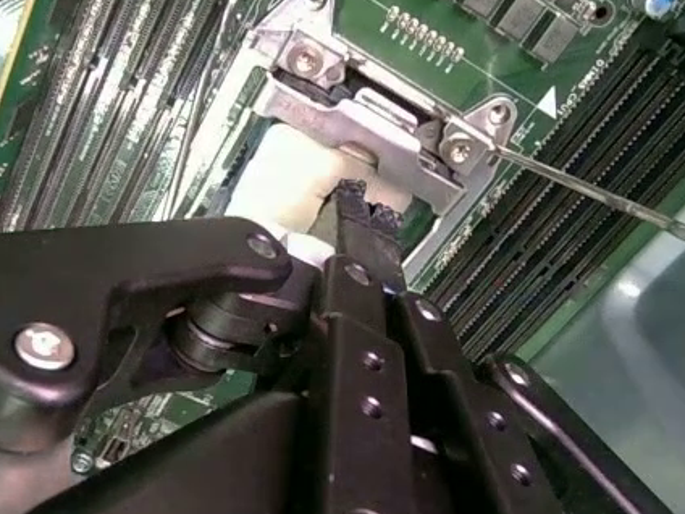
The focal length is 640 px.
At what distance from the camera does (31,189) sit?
0.171 metres

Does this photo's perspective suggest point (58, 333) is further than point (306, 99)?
No

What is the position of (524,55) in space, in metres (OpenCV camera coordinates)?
(0.045, -0.050, 0.164)

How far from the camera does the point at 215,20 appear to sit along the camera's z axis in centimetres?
15.4

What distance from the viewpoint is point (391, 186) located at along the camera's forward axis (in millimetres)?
172

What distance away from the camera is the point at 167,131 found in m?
0.167

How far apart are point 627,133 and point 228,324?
12.3 cm

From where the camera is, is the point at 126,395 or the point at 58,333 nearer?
the point at 58,333

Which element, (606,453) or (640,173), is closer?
(606,453)

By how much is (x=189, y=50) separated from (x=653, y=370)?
0.146 meters

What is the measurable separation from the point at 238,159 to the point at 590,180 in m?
0.096

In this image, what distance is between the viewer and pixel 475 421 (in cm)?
9.1

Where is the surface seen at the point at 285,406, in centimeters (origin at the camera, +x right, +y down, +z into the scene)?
(-0.8, 2.0, 8.4)

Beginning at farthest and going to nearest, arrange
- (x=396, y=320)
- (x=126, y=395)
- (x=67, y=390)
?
(x=396, y=320) > (x=126, y=395) > (x=67, y=390)

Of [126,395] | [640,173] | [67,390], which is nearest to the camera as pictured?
[67,390]

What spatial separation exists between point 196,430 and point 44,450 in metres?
0.017

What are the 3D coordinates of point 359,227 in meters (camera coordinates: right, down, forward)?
(0.004, -0.007, 0.145)

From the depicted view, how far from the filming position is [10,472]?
6.4 centimetres

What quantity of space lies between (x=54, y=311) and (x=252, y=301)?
0.125 feet

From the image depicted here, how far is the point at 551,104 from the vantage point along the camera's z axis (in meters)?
0.171

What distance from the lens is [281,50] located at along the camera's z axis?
6.22 inches

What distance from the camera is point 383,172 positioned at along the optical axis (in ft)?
0.553

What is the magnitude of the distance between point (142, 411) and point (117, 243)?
0.473 ft
